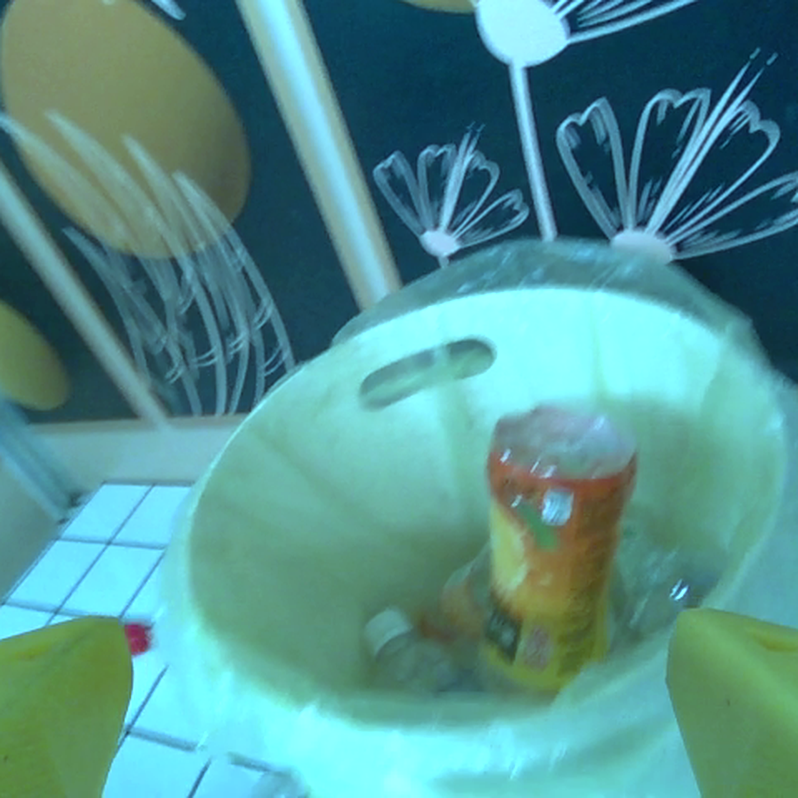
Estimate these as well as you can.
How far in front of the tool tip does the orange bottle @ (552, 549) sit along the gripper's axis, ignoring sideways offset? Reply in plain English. Still 15 cm.
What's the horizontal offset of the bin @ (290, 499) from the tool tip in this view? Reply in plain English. About 6 cm to the left.
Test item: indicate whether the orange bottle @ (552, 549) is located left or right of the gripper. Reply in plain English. Right!
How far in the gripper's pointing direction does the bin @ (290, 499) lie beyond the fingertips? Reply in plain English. 25 cm forward.
